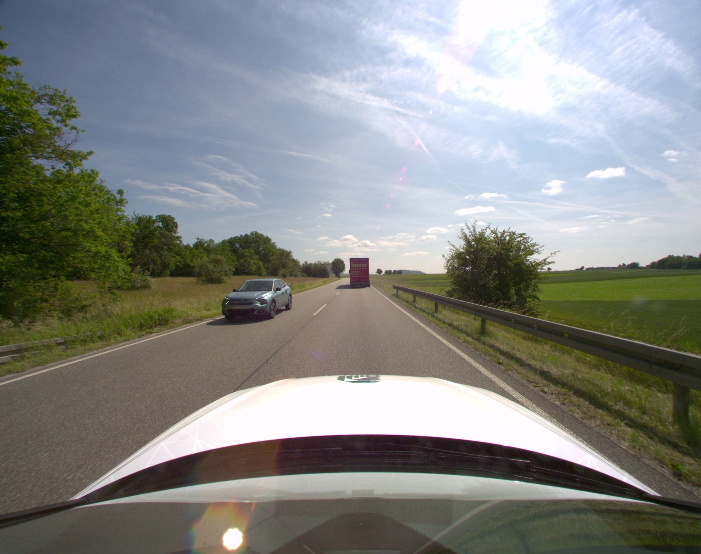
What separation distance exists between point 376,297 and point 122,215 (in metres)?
14.7

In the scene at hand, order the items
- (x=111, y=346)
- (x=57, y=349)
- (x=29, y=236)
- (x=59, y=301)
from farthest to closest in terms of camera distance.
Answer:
(x=59, y=301) > (x=29, y=236) > (x=111, y=346) > (x=57, y=349)

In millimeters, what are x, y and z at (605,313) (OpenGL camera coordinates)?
(19443, -2919, -20360)

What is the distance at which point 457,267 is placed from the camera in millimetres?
16042

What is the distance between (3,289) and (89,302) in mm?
5683

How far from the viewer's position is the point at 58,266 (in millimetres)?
11012

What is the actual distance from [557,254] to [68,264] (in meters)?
24.6

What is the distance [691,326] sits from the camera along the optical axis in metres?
15.4

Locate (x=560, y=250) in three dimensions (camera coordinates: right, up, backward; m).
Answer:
(11.05, 1.33, -14.12)

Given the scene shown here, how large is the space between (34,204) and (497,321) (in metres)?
16.1

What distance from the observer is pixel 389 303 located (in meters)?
14.4

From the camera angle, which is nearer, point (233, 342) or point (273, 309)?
point (233, 342)

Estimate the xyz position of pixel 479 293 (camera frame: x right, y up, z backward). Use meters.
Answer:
(6.96, -0.99, -14.66)

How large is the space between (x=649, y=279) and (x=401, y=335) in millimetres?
93685

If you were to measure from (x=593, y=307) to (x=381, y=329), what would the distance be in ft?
85.2

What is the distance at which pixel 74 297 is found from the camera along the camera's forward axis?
43.0ft

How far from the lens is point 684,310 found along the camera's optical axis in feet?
67.9

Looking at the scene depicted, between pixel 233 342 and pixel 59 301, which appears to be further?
pixel 59 301

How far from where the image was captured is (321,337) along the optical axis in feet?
21.8

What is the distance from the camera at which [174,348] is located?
19.5 ft

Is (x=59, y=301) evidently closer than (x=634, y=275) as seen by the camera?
Yes

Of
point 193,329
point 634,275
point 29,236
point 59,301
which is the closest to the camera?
point 193,329

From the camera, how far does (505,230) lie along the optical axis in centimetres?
1531
